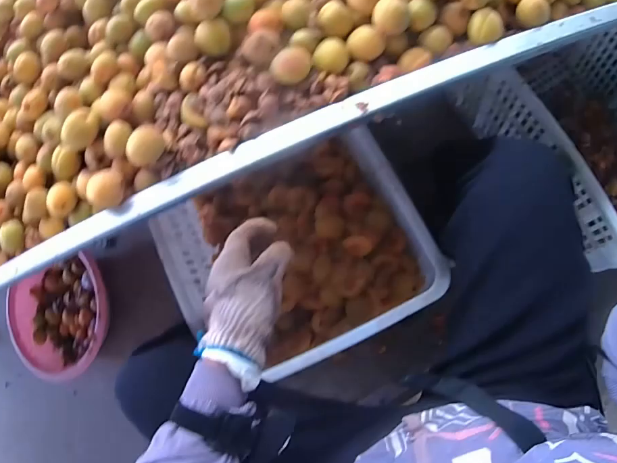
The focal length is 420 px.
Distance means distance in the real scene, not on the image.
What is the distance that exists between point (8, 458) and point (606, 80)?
1.989 metres

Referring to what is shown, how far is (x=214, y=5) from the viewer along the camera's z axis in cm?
40.8

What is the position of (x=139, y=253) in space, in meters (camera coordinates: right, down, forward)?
(-0.358, 0.049, 0.832)

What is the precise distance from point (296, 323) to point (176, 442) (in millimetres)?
402

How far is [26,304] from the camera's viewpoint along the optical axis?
916mm

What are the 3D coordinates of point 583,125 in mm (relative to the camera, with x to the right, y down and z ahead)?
(598, -216, 734)

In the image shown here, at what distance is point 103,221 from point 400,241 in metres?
0.458

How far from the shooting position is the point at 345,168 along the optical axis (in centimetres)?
76.4

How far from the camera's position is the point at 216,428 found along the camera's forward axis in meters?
0.297

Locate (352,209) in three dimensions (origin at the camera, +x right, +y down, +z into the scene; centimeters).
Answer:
(7.2, -3.7, 68.8)

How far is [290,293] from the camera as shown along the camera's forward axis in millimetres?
671

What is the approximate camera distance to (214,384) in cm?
30.8

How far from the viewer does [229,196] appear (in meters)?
0.805

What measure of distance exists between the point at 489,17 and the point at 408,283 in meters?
0.445

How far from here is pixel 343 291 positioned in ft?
2.092

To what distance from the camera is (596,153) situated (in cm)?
73.6
